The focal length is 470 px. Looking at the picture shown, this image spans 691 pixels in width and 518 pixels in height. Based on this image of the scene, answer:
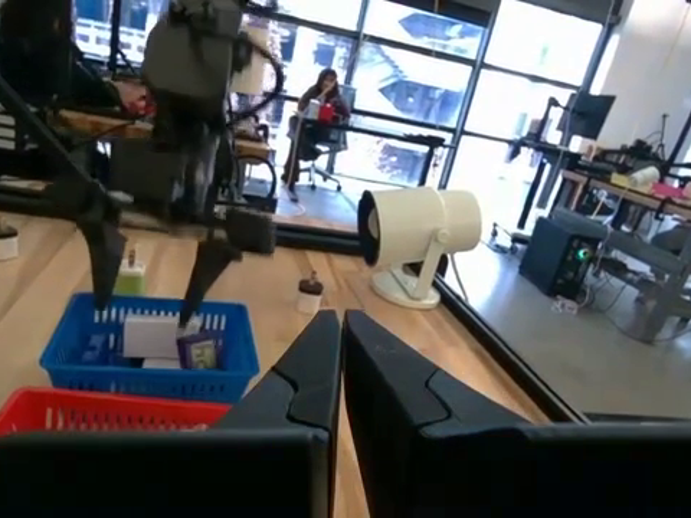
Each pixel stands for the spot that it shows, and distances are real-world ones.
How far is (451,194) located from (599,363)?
7.681ft

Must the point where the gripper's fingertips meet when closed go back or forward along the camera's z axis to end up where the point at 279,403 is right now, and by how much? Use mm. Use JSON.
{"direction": "back", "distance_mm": 46}

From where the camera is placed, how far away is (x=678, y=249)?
9.824ft

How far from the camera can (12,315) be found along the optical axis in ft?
1.395

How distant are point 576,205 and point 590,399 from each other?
74.58 inches

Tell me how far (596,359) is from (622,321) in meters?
0.736

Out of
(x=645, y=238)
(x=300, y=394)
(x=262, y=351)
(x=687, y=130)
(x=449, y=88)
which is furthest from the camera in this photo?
(x=449, y=88)

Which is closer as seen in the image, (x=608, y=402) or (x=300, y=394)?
(x=300, y=394)

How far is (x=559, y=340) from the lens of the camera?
273.5cm

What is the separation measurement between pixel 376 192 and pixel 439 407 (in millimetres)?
591

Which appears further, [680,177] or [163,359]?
[680,177]

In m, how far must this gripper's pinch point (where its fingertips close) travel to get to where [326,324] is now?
0.015

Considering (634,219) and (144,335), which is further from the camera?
(634,219)

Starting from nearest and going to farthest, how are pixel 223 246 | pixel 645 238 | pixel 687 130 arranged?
pixel 223 246 → pixel 645 238 → pixel 687 130

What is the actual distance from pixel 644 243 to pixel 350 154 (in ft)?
7.425

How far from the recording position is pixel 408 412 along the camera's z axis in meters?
0.063

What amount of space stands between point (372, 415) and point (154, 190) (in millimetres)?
283

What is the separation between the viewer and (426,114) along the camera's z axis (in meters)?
4.318

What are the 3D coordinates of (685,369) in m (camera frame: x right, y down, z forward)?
(1.876, 0.609, 2.757)

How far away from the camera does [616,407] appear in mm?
2205

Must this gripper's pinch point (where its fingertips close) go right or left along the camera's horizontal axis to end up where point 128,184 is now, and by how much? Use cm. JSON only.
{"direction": "left", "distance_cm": 15.2}

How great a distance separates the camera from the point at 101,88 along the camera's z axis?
168.8cm

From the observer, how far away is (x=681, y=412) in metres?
2.299

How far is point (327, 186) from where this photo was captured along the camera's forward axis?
4.014 meters

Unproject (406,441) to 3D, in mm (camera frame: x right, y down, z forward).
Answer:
(8, 24, 63)

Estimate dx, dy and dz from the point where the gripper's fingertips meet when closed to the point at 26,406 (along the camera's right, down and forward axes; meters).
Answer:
(-0.197, 0.073, 0.161)

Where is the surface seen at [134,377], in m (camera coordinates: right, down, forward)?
(-0.147, 0.083, 0.316)
